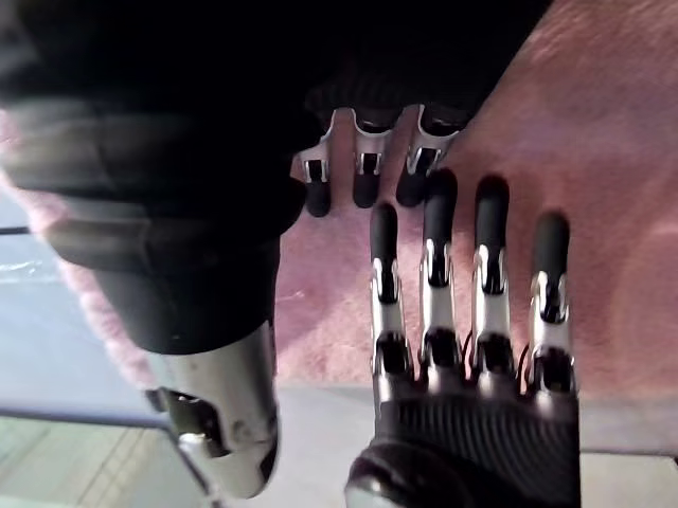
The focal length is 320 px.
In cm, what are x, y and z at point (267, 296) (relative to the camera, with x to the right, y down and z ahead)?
(-1.3, 0.6, 6.3)

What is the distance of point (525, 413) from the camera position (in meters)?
0.117

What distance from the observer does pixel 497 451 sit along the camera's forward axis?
114 millimetres

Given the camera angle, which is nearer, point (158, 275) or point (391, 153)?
point (158, 275)

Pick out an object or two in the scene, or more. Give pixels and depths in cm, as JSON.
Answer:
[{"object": "towel", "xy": [593, 159], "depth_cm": 14.3}]

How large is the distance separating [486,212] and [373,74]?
0.350 ft

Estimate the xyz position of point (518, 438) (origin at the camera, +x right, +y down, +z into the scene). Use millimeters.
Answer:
(67, 62, 114)

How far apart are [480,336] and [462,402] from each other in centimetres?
3.0

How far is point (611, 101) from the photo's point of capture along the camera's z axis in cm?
12.9

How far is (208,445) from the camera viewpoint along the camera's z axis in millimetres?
67

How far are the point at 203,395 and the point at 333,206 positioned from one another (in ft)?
0.388

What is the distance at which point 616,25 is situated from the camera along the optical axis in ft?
0.372

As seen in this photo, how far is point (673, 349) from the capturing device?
0.617 feet

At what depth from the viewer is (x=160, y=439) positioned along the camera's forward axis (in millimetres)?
328

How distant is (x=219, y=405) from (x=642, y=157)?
0.639ft

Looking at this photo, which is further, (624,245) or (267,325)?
(624,245)

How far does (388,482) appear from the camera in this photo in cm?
10.9

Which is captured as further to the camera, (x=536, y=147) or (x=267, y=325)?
(x=536, y=147)
